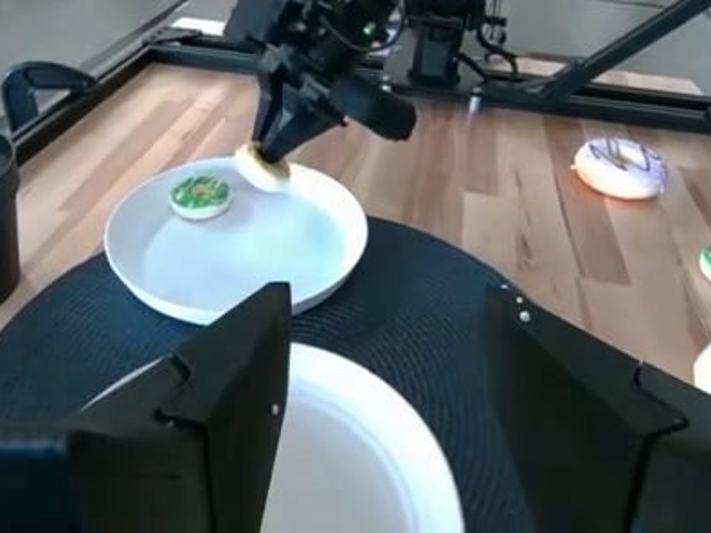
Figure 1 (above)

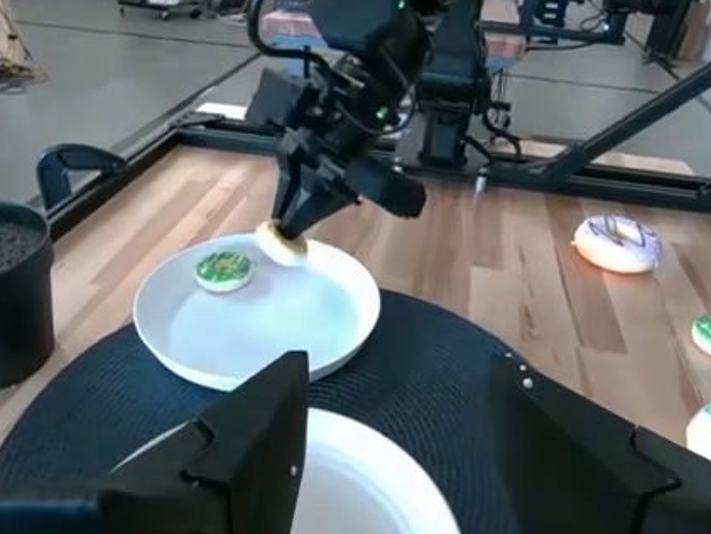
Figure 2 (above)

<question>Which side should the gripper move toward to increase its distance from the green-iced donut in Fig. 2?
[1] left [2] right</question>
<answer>2</answer>
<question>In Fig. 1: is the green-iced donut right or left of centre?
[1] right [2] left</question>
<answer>2</answer>
